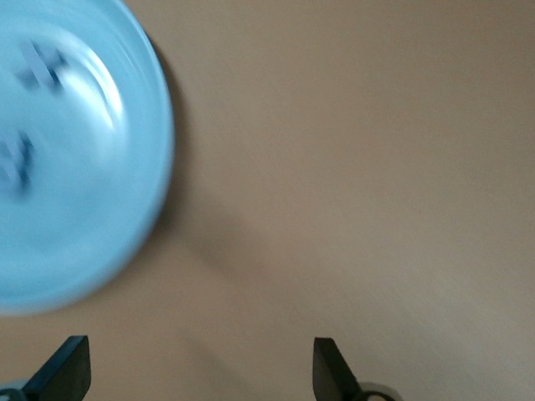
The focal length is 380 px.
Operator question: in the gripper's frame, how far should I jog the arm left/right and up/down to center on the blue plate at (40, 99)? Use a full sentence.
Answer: The sideways and vertical offset from the gripper's axis to the blue plate at (40, 99) is 0.099 metres to the left and 0.125 metres up.
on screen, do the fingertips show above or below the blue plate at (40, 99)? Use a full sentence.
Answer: In the photo, the fingertips are below the blue plate at (40, 99).
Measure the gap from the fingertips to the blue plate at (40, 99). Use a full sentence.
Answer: The distance from the fingertips to the blue plate at (40, 99) is 0.174 metres.
